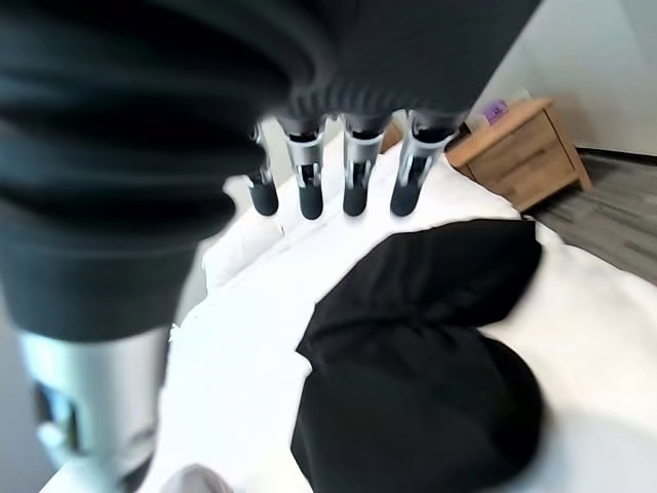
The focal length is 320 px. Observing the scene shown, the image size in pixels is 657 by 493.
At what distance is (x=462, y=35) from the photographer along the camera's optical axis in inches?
2.63

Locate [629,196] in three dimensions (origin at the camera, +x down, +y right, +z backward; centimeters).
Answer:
(-26.6, 126.7, -128.3)

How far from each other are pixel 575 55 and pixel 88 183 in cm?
178.9

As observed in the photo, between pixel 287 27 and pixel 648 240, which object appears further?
pixel 648 240

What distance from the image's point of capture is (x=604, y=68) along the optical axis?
3.872ft

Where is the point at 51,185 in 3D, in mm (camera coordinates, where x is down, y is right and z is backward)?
(-13, -45, -56)

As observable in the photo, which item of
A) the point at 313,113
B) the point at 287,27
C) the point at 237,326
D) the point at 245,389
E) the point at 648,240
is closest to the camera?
the point at 287,27

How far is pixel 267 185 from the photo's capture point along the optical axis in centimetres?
18.5

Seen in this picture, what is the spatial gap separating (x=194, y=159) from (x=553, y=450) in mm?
289

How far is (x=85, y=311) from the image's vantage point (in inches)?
2.76

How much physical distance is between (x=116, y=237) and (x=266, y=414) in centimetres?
44.3

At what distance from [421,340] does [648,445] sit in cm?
16.0

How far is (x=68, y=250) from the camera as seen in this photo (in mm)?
61

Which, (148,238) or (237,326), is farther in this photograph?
(237,326)

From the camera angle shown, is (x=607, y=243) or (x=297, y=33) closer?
(x=297, y=33)

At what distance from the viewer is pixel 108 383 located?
99 mm

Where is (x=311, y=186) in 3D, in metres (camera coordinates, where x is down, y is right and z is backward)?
(-0.042, -0.001, -0.177)

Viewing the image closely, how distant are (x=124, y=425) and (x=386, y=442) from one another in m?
0.211

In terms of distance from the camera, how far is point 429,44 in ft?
0.224

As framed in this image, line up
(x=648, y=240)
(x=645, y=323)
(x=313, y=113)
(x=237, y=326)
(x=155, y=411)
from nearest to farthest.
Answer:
(x=313, y=113) → (x=155, y=411) → (x=645, y=323) → (x=237, y=326) → (x=648, y=240)

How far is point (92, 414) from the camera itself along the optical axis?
103 mm

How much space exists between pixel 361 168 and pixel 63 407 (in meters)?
0.151

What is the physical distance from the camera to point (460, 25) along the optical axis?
0.064 meters
